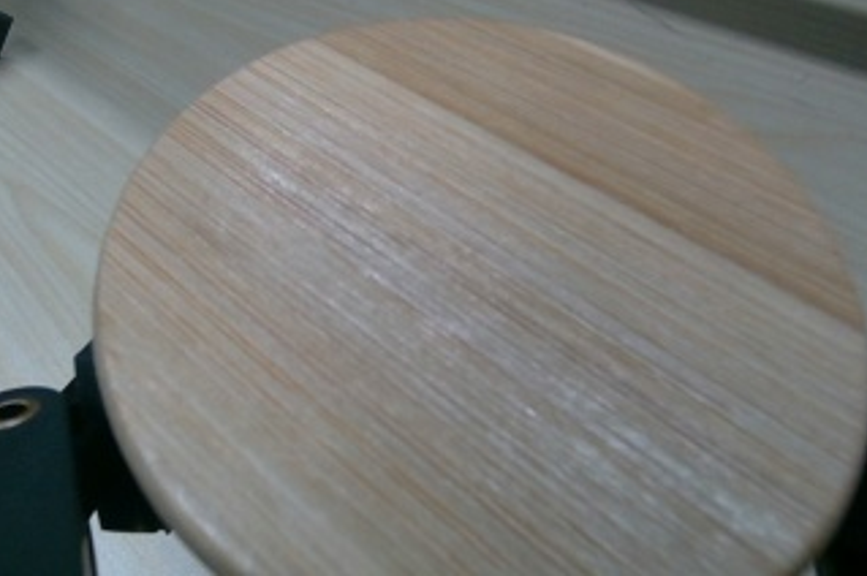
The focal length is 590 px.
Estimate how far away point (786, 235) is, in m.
0.07
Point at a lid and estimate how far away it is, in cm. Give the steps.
Pixel: (474, 302)
Opposite edges: (96, 297), (857, 297)
Size in the image = 857 - 96 = 761 px
True size ≈ 9.0 cm
Distance = focal length × true size / size in the image = 590 × 9.0 / 761 = 7.0 cm
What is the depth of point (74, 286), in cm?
19.1
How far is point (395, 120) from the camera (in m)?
0.09
